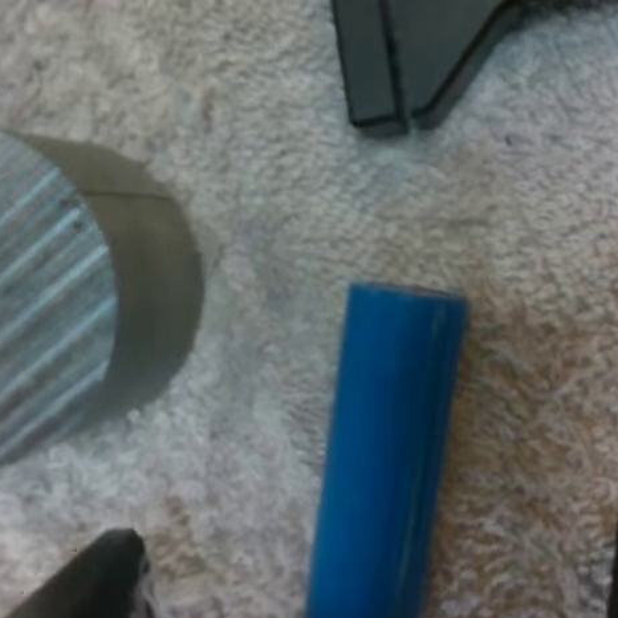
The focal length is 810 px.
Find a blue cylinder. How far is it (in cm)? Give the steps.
Position in the image: (403, 334)
Endpoints: (326, 457), (439, 473)
Apparent size = √((439 - 326)² + (473 - 457)²) = 114 px
Real size ≈ 1.7 cm
Distance from the camera = focal length · real size / apparent size = 810 · 1.7 / 114 = 12.1 cm
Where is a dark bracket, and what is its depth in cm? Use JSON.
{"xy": [413, 53], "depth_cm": 11.4}
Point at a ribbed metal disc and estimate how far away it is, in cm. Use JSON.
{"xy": [11, 288], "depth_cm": 11.2}
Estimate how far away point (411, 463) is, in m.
0.114
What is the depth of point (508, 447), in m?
0.128
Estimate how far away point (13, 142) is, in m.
0.110
